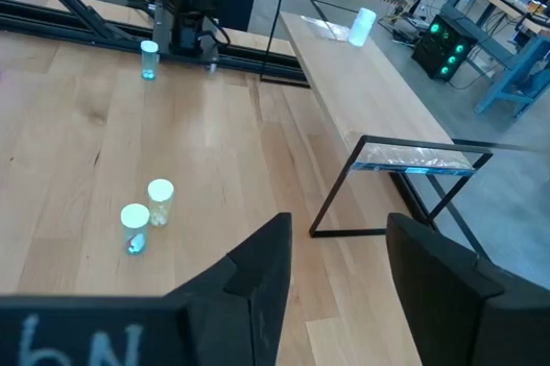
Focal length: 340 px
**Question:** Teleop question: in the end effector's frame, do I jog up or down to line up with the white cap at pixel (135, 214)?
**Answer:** down

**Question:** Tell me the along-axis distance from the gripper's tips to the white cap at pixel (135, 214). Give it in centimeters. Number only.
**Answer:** 21.3

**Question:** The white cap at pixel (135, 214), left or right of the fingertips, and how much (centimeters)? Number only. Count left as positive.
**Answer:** 18.5

